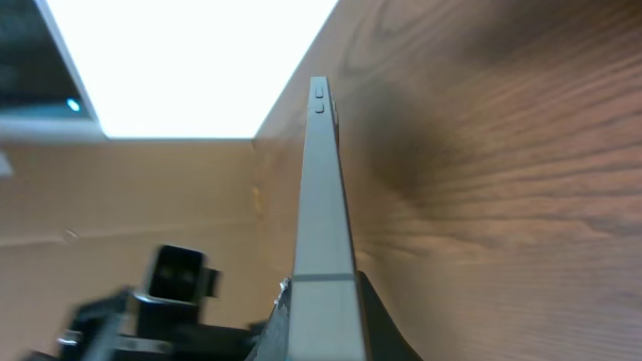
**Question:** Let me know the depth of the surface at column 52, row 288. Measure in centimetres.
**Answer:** About 68 cm from the camera.

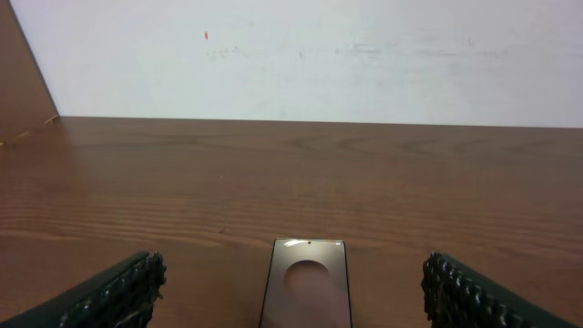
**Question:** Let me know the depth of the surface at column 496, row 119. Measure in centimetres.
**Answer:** About 61 cm from the camera.

